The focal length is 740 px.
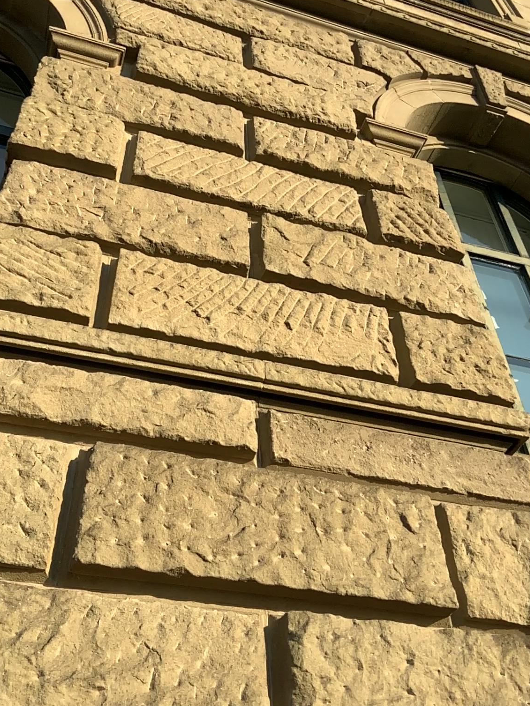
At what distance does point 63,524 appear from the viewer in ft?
7.33

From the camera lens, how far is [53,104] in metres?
3.76

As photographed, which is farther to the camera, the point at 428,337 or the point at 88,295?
the point at 428,337

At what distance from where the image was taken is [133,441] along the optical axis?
252 cm

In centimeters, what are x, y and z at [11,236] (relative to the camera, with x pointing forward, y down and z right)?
(300, -48, -104)

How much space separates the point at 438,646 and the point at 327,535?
48cm

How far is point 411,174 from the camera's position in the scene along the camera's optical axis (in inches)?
173

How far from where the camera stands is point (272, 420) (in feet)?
9.41

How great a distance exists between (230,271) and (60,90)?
59.9 inches

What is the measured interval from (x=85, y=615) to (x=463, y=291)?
248cm

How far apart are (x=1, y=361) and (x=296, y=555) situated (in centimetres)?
121

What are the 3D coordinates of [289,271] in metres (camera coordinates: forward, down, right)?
(3.44, -0.38, 0.12)

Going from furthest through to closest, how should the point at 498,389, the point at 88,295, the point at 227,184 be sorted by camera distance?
the point at 227,184, the point at 498,389, the point at 88,295

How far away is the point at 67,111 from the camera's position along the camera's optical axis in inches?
147

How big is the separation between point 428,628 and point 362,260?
1851 millimetres

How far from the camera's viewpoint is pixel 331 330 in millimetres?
3259

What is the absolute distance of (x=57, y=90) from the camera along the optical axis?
3886mm

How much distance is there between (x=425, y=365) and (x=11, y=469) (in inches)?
71.1

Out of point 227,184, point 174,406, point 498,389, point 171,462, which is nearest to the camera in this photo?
point 171,462

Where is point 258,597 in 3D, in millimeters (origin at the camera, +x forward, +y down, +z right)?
(2333, 757, -20)

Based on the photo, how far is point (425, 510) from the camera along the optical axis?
8.96ft

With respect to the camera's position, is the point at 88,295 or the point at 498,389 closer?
the point at 88,295

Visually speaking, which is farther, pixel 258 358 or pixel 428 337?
pixel 428 337
